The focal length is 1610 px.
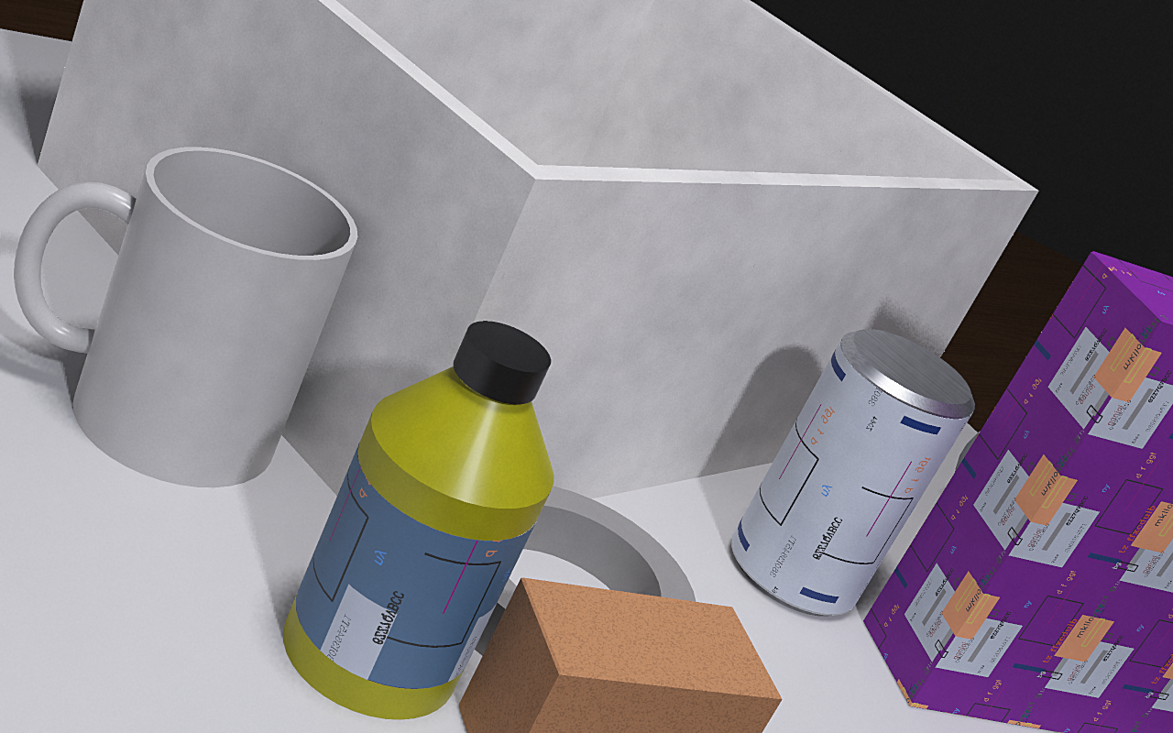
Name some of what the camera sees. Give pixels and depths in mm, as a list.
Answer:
- bottle (425, 531): 527 mm
- mug (197, 311): 595 mm

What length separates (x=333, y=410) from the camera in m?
0.666

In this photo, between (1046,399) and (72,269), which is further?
(72,269)

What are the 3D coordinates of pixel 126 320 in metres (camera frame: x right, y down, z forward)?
(-0.175, -0.018, 0.609)

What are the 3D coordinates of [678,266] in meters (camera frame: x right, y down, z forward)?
(0.039, -0.042, 0.680)

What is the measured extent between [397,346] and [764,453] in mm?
274

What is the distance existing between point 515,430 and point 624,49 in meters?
0.562

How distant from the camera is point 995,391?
10.012ft

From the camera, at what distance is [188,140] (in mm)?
721

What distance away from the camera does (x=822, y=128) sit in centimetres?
95.6

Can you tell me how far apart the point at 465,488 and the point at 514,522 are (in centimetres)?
2.4

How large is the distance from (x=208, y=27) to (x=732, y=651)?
35.7 cm

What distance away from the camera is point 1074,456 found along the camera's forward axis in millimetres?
650

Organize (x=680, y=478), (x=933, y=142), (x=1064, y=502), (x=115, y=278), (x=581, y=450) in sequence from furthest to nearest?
(x=933, y=142) → (x=680, y=478) → (x=581, y=450) → (x=1064, y=502) → (x=115, y=278)

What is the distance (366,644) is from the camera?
0.549 m

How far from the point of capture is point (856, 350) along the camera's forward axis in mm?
703

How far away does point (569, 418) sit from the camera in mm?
695

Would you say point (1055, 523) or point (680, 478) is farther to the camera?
point (680, 478)
